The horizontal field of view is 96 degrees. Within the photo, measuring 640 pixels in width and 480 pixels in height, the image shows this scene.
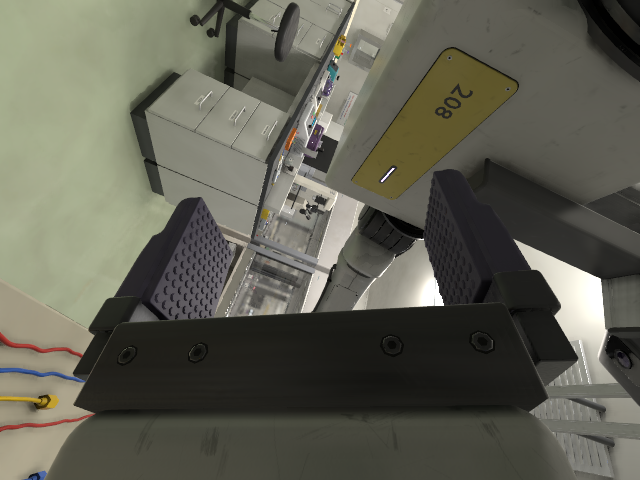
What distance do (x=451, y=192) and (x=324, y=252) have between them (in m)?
3.807

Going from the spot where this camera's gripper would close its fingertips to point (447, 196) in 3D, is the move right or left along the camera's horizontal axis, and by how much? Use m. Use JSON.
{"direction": "right", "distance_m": 0.045}

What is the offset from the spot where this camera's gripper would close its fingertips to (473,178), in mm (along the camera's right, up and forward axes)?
(165, 56, 178)

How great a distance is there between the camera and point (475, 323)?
61mm

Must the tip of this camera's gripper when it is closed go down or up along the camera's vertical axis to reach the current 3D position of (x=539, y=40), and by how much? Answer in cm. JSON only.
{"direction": "up", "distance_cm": 12.9}

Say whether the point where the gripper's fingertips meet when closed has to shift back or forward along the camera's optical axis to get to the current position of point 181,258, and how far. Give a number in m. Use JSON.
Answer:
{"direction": "back", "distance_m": 0.025}

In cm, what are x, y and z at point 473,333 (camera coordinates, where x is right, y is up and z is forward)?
(3.2, -1.9, 5.9)

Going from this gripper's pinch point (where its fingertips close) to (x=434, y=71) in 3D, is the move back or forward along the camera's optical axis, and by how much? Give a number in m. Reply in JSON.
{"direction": "forward", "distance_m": 0.110}

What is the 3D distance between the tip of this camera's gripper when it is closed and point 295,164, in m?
2.128

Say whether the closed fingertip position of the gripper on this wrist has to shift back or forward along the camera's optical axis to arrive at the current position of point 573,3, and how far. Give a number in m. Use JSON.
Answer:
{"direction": "forward", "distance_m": 0.062}

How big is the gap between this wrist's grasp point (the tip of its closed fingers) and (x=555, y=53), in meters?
0.221

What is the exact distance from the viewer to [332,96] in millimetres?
6066

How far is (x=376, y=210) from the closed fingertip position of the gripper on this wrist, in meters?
0.407

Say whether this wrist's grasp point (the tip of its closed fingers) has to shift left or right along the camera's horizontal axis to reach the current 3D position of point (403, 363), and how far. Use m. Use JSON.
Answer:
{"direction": "right", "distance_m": 0.017}

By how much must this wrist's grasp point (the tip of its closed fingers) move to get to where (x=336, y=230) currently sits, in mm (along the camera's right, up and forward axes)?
(237, 126, 4009)

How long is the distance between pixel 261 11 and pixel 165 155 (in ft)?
4.820

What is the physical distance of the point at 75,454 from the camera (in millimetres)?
54

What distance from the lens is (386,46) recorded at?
33.0 centimetres

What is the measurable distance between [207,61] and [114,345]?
8.507 ft

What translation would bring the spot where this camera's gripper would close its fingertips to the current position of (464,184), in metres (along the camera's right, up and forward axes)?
(0.052, 0.010, -0.029)
